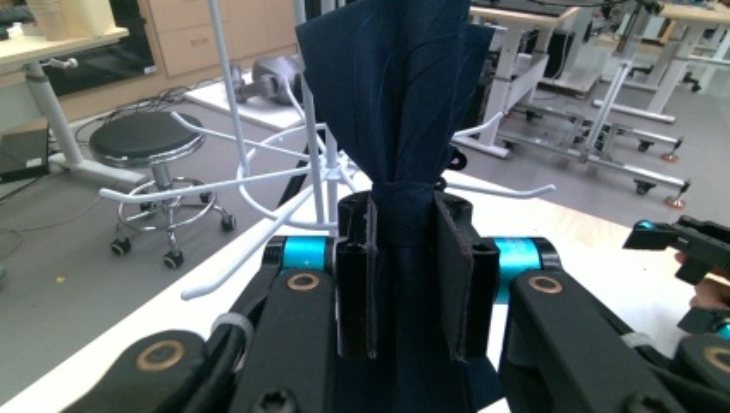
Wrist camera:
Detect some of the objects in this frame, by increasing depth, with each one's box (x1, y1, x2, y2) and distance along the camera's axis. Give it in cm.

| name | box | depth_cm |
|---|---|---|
| white desk | [0, 191, 694, 413] | 41.6 |
| black round stool | [90, 112, 236, 268] | 109.4 |
| white desk | [0, 28, 143, 186] | 142.0 |
| white desk | [453, 7, 578, 158] | 186.9 |
| white desk | [184, 74, 303, 133] | 223.0 |
| wooden drawer cabinet | [150, 0, 231, 76] | 246.4 |
| white desk | [611, 3, 730, 124] | 253.9 |

